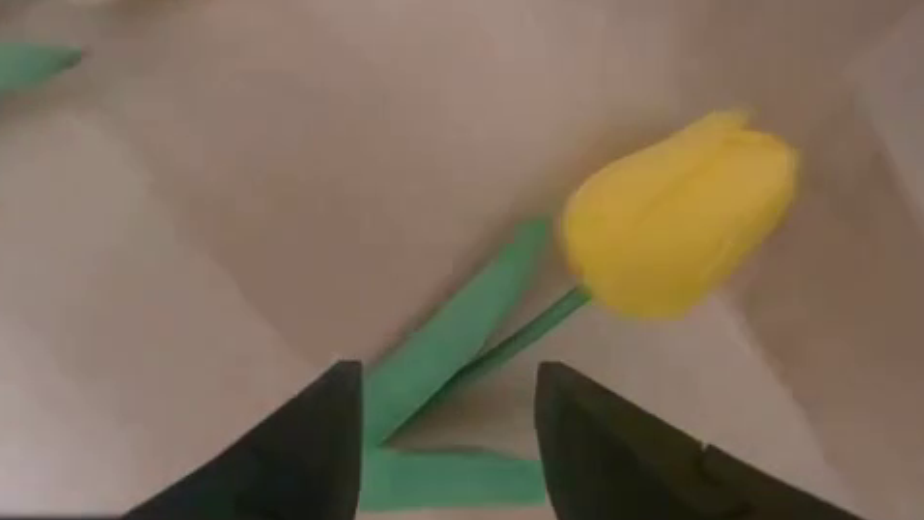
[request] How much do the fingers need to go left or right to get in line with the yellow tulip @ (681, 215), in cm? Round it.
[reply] Just about 4 centimetres right.
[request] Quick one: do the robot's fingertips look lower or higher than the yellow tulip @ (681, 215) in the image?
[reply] The robot's fingertips are lower in the image.
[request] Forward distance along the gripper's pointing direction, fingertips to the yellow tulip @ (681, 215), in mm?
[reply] 14 millimetres from the fingertips.
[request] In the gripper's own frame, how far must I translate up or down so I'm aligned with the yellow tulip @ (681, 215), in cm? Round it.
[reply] It's 3 centimetres up.
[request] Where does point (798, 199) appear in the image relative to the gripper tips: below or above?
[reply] Point (798, 199) appears above the gripper tips in the image.
